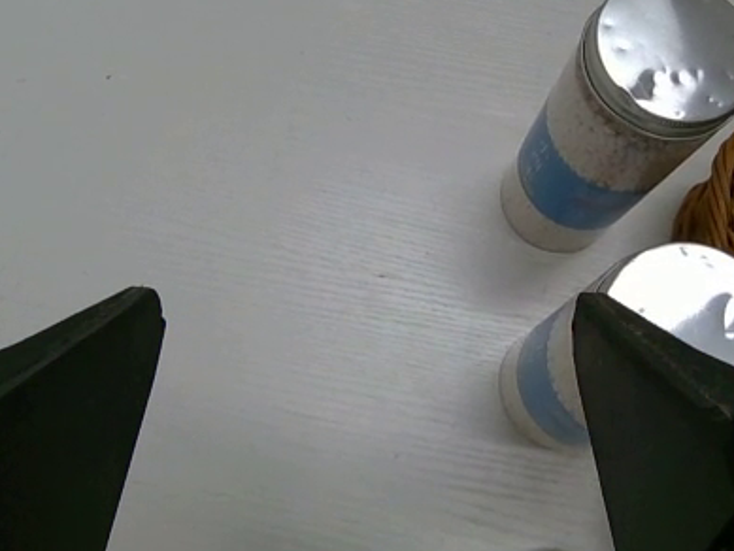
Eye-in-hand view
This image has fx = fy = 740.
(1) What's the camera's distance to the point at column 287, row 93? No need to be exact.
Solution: 40 centimeters
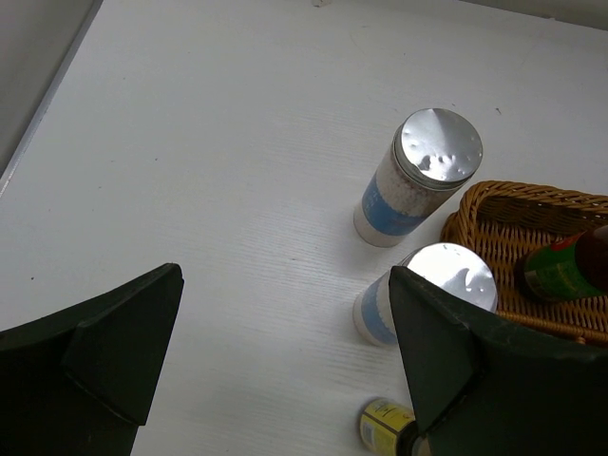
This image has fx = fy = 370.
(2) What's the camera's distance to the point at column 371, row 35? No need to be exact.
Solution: 47 centimeters
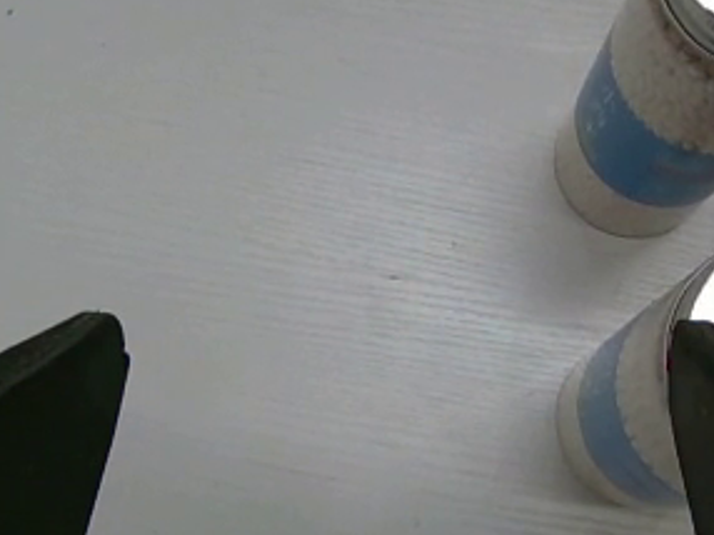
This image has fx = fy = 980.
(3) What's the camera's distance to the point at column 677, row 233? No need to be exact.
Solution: 36 centimeters
